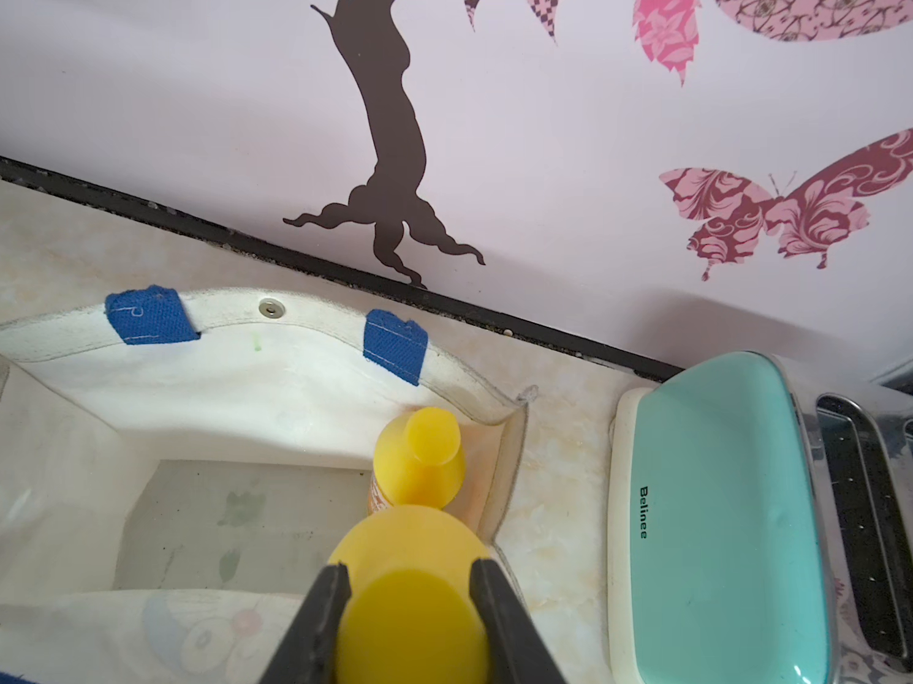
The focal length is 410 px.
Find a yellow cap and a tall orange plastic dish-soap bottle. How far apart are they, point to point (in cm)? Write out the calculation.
Yellow cap: at (412, 638), depth ≈ 7.3 cm
Tall orange plastic dish-soap bottle: at (420, 465), depth ≈ 20.2 cm
Difference in the image plane ≈ 0.6 cm
Depth difference = 20.2 - 7.3 = 12.9 cm
Straight-line distance = √(difference in the image plane² + depth difference²) = √(0.6² + 12.9²) = 12.9 cm
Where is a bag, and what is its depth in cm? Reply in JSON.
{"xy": [48, 564], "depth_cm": 25.3}
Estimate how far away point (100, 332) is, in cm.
23.0
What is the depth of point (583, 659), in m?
0.37
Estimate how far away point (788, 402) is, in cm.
29.3
